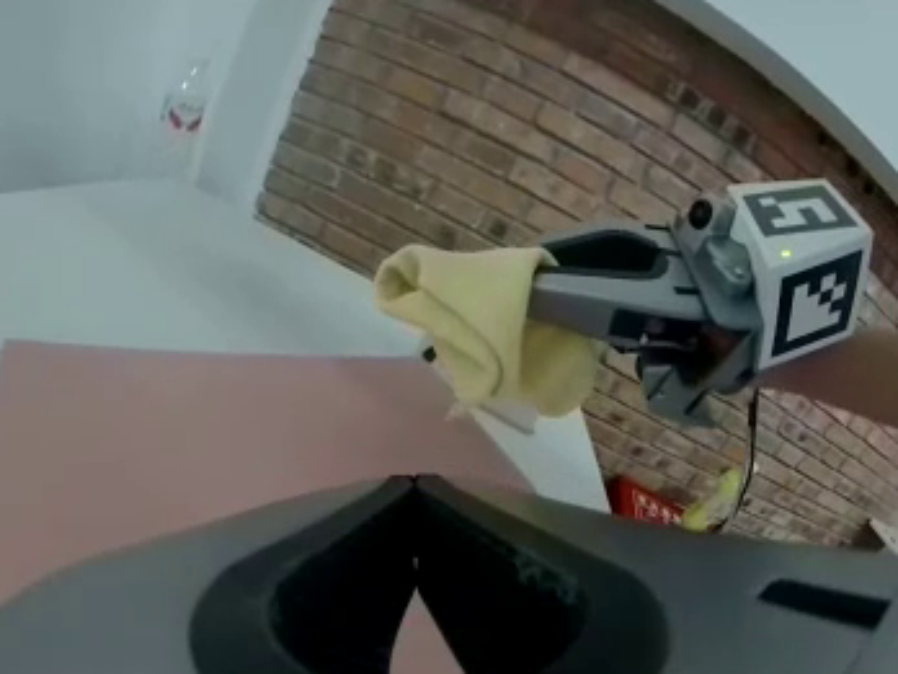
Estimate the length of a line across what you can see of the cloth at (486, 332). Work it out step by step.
Actual span ≈ 8.3 cm
Edges: (485, 397), (489, 250)
Span in the image = √((489 - 485)² + (397 - 250)²) = 147 px
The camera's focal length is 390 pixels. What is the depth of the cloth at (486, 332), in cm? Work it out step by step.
Depth = focal length · actual span / span in the image = 390 · 8.3 / 147 = 22.0 cm
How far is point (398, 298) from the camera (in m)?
0.227
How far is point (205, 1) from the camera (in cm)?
54.0
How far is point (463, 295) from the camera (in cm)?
20.4
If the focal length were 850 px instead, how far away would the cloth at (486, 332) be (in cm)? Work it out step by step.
Depth = focal length · actual span / span in the image = 850 · 8.3 / 147 = 48.0 cm
